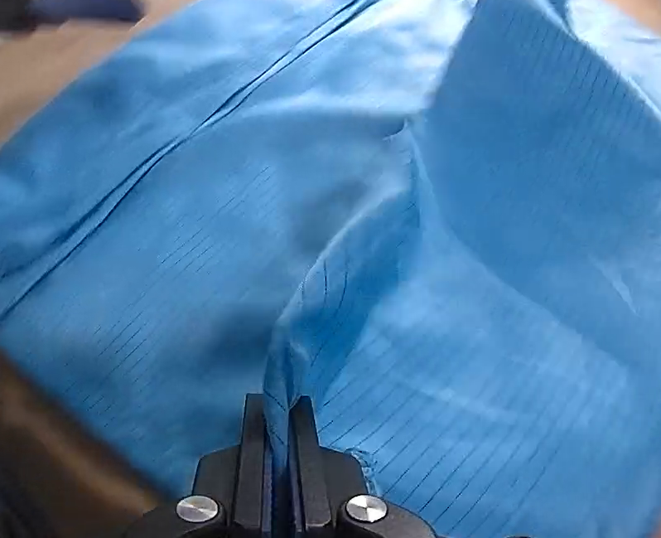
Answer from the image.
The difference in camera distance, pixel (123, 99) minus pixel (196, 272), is 0.073 m.
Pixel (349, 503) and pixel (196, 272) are 0.174 m apart.
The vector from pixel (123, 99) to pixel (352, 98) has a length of 0.153 m.
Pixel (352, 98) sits 0.313 m from the camera.
